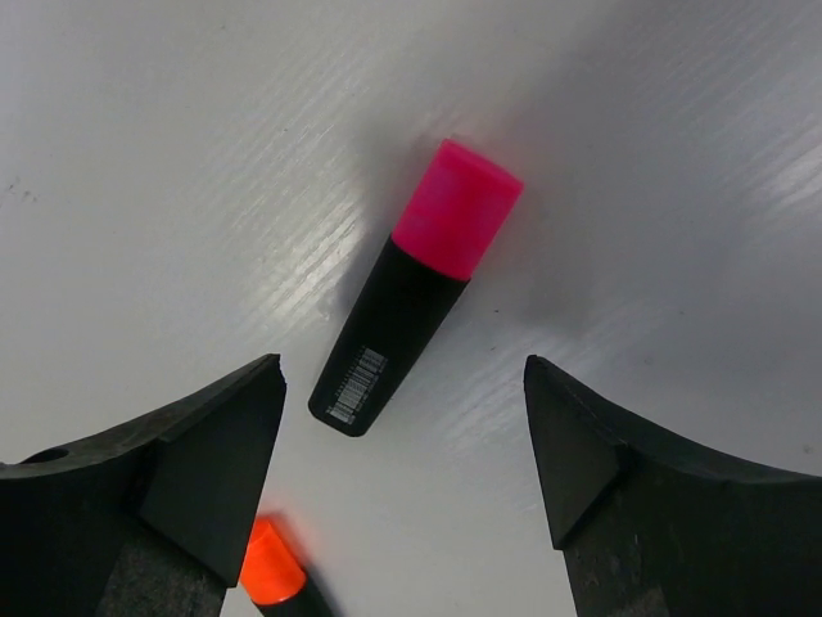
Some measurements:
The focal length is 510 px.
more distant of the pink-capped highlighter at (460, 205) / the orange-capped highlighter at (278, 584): The orange-capped highlighter.
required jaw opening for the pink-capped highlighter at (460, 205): 2.6 centimeters.
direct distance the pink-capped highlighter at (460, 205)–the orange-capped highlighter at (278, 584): 17.6 centimeters.
